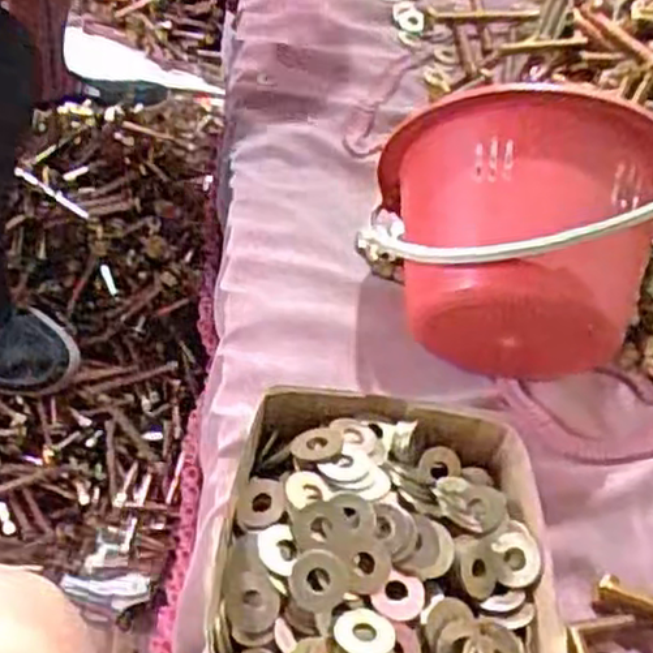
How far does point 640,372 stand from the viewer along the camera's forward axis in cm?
58.2

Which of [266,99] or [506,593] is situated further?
[266,99]

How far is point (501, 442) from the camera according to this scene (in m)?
0.460

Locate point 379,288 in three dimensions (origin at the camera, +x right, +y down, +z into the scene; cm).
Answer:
(3.5, -2.5, 59.6)

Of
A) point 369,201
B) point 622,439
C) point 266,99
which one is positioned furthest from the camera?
point 266,99

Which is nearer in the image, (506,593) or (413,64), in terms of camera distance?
(506,593)

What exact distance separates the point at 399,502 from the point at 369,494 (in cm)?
1.4

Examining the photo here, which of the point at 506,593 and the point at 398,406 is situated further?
the point at 398,406

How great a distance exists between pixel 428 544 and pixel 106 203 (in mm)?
654

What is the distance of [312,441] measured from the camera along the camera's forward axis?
1.405ft

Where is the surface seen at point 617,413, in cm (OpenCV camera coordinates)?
(17.5, 5.3, 55.7)

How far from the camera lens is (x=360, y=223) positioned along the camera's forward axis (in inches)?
24.65

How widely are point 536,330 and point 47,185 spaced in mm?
599

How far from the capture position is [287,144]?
0.678m

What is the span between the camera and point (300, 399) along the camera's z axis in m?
0.447

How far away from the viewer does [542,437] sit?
53.5 centimetres

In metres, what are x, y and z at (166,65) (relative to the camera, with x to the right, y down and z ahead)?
(-0.264, -0.429, 1.469)

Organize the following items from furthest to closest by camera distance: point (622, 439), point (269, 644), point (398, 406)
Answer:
1. point (622, 439)
2. point (398, 406)
3. point (269, 644)

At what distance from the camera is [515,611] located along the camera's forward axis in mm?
403

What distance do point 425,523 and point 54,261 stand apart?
2.126ft

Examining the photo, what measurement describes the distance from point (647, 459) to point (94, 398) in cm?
61.3

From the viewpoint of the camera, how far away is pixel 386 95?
2.440 feet

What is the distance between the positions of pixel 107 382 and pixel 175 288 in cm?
12.9
